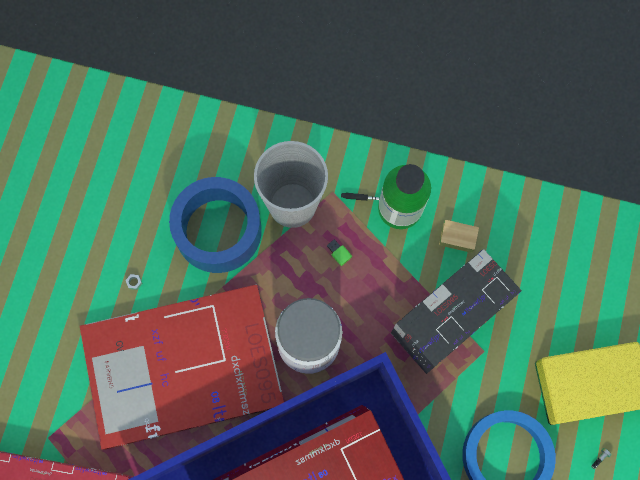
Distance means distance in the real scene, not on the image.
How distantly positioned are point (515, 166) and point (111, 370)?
3.961ft

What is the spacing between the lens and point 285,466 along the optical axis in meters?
0.931

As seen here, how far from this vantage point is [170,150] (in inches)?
43.76

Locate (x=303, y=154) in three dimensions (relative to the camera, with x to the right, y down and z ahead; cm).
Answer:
(-1.8, -9.5, 101.6)

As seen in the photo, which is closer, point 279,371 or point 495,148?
point 279,371

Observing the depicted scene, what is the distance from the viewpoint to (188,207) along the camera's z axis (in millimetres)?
1061

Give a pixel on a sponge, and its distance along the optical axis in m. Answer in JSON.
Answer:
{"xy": [590, 383], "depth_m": 1.011}

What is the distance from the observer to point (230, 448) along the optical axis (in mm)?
1020

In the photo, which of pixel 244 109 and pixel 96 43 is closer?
pixel 244 109

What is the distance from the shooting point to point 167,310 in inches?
41.19

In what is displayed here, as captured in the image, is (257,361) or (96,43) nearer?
(257,361)

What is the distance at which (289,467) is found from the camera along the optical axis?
3.054 ft

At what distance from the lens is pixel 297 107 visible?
2.017 metres

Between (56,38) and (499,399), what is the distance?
1437 mm

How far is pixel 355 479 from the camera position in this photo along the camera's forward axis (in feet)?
3.072

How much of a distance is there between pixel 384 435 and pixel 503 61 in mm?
1248

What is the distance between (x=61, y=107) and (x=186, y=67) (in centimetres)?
94.1

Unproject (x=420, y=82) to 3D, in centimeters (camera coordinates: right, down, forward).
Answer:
(22.5, -35.2, 203.6)
